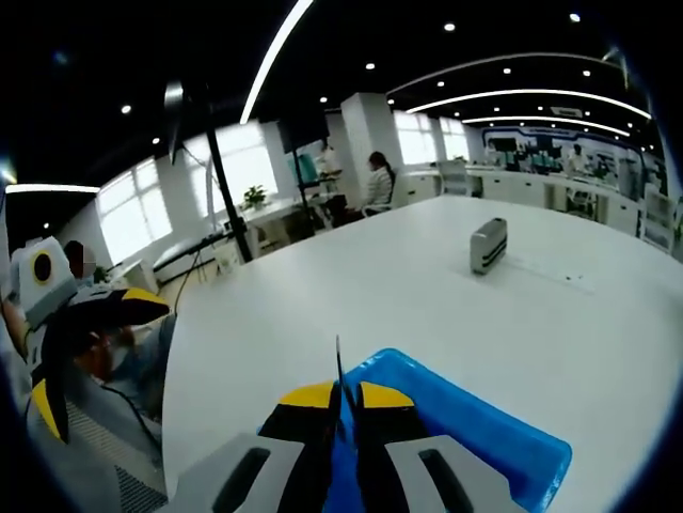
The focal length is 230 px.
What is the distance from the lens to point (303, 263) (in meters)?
0.526

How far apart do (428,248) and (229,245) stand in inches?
19.58

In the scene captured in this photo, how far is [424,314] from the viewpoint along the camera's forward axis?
0.274m

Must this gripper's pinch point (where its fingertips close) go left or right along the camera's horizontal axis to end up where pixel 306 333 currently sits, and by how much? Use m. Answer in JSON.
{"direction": "left", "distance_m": 0.054}

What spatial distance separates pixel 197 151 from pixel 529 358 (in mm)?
4712

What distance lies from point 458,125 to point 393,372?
289.83 inches

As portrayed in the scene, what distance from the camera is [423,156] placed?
474.7cm

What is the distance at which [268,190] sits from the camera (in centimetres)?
395.5

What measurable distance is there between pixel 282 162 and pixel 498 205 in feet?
13.668

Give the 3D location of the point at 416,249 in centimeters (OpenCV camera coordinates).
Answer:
(15.5, -5.3, 46.4)

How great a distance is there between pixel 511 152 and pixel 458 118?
7.798ft

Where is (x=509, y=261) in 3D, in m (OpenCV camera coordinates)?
(0.304, -0.024, 0.335)

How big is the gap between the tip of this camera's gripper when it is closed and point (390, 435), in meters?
0.069

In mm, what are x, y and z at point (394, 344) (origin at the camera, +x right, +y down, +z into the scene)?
(56, 78, 239)

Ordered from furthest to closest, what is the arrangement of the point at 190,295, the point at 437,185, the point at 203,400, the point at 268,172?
1. the point at 268,172
2. the point at 437,185
3. the point at 190,295
4. the point at 203,400

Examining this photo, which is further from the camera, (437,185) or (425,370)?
(437,185)

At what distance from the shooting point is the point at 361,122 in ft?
10.844

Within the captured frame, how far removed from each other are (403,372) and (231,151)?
454.4cm

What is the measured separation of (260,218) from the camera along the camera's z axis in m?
1.927

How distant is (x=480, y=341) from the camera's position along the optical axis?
20.7cm

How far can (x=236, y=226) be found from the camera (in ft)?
2.439

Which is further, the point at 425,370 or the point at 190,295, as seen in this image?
the point at 190,295

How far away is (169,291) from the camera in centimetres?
313.3

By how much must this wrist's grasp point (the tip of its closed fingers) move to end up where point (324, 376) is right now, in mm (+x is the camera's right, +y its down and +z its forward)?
(-24, 44, 91)

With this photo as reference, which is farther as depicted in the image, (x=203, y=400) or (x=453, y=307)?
(x=453, y=307)

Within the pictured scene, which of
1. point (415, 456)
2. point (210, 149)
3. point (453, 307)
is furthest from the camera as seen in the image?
point (210, 149)

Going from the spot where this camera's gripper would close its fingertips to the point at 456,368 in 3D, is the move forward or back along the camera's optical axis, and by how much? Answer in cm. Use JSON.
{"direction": "forward", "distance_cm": 6.3}
